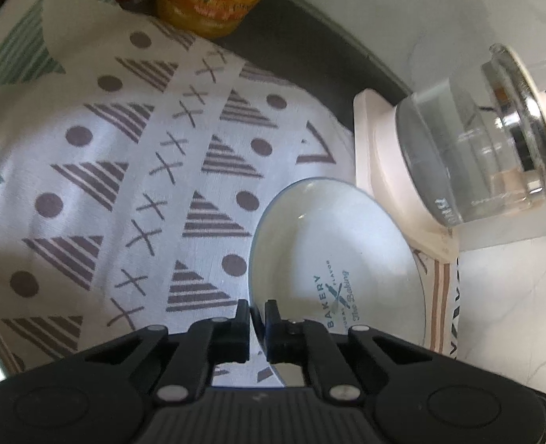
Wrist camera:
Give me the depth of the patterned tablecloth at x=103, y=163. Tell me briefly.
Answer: The patterned tablecloth at x=103, y=163 has a depth from the camera of 149 mm.
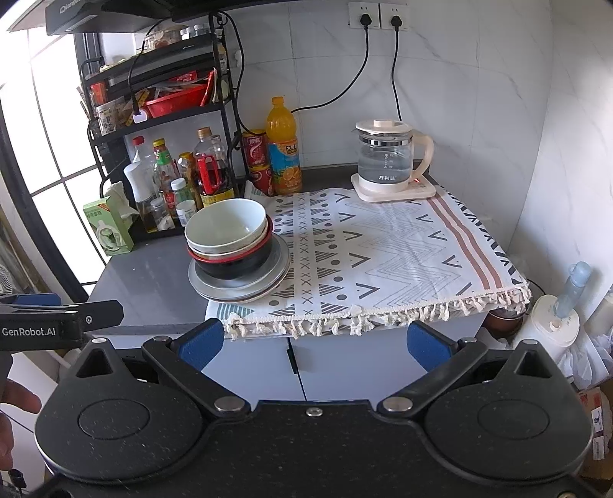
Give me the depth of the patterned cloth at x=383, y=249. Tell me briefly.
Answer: The patterned cloth at x=383, y=249 has a depth from the camera of 595 mm.
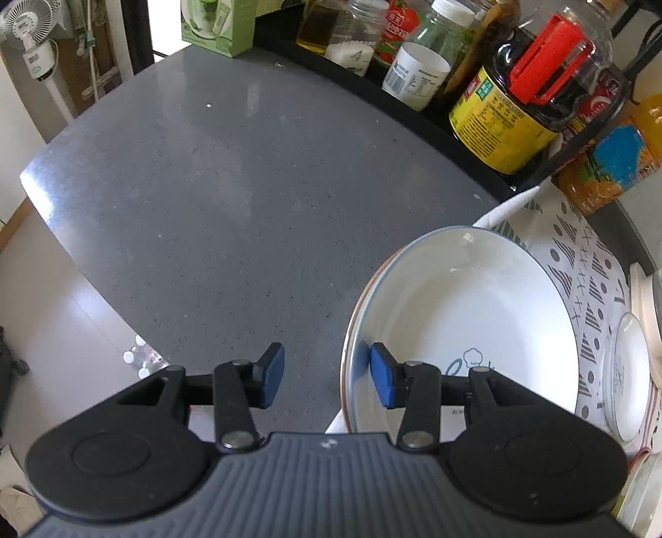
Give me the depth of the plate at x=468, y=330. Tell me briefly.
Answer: The plate at x=468, y=330 has a depth from the camera of 201 mm.
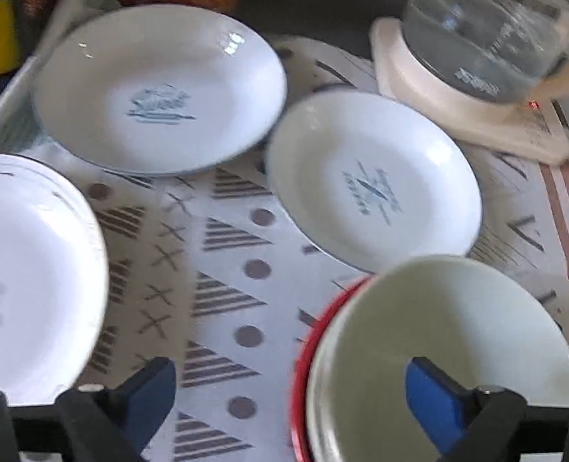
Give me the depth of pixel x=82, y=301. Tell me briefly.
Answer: Pixel x=82, y=301 has a depth from the camera of 267 mm.
